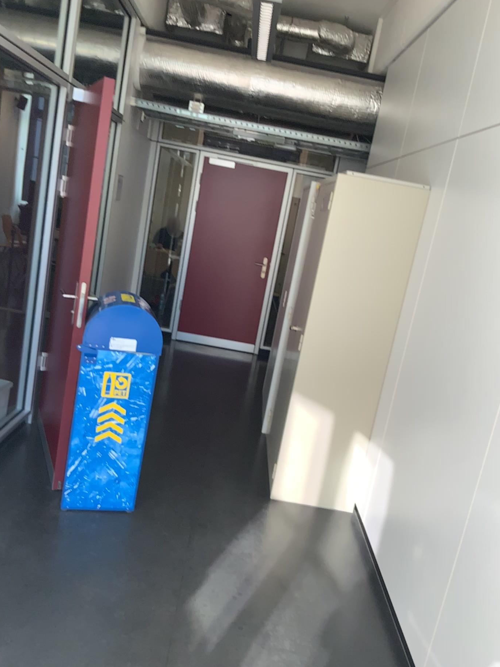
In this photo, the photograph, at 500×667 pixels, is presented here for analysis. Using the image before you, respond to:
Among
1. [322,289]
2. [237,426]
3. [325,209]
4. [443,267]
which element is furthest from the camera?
[237,426]

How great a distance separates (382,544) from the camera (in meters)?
2.80

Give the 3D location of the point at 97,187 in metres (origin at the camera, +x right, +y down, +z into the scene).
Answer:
(-0.74, -0.70, 2.85)

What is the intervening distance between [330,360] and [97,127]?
173 centimetres

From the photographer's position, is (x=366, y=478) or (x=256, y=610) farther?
(x=366, y=478)

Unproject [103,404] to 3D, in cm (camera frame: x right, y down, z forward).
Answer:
(-72, 35, 288)

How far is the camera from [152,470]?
359 cm

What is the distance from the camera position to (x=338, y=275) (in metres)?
3.22

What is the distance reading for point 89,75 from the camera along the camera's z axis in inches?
117

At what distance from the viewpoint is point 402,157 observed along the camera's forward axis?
3912 millimetres

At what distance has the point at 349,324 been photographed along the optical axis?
3282 mm

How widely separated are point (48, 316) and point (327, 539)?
2.00 meters

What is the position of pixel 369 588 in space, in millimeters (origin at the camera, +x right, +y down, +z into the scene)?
(562, 1200, 2764)

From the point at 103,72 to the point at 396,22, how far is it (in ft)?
8.63

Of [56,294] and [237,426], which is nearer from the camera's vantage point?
[56,294]

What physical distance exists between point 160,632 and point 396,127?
352 centimetres

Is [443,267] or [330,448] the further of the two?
[330,448]

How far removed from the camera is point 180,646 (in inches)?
86.8

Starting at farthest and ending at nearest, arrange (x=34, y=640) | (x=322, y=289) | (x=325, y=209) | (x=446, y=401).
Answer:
(x=325, y=209), (x=322, y=289), (x=446, y=401), (x=34, y=640)

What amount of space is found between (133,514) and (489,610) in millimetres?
1858

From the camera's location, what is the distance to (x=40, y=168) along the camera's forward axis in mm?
3510

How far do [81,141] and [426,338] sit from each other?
6.42ft

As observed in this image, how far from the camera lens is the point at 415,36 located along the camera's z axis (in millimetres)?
3956
